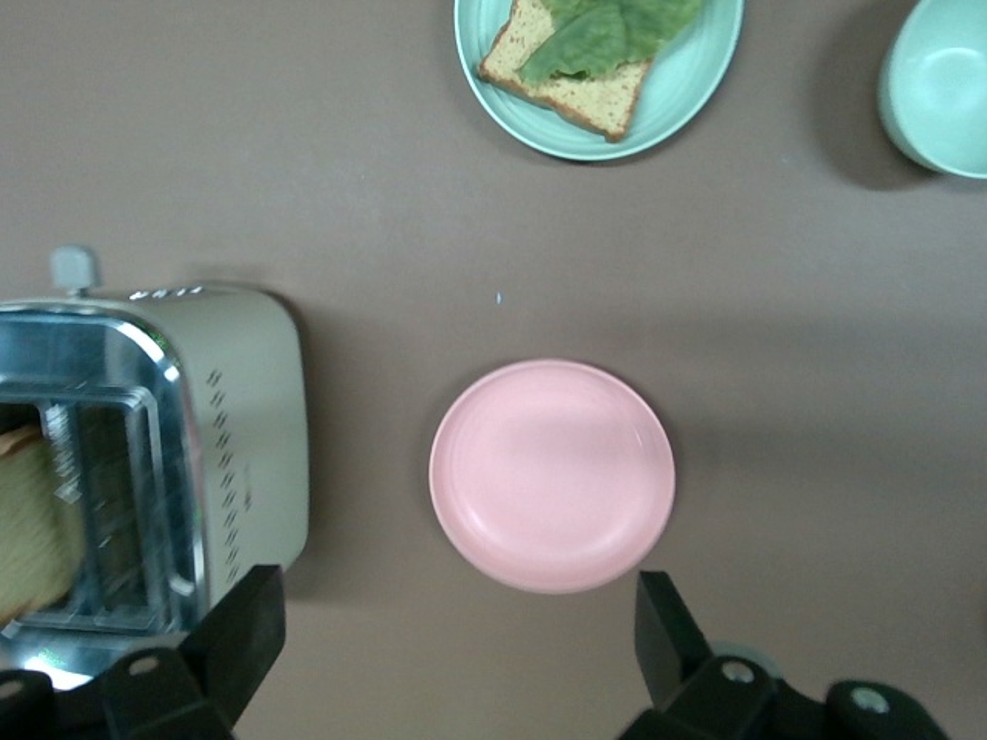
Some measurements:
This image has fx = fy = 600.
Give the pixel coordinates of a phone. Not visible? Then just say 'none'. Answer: none
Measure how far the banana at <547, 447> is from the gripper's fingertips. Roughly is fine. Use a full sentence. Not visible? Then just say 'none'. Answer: none
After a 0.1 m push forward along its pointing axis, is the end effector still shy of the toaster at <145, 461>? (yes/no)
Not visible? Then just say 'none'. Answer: yes
